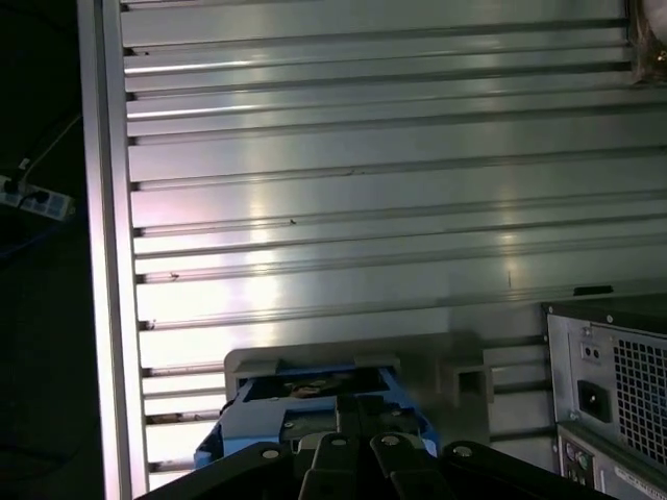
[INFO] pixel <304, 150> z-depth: 361 mm
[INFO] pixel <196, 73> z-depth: 361 mm
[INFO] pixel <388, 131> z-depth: 363 mm
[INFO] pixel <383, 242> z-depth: 359 mm
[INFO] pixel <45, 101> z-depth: 1167 mm
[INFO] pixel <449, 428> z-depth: 348 mm
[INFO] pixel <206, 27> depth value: 363 mm
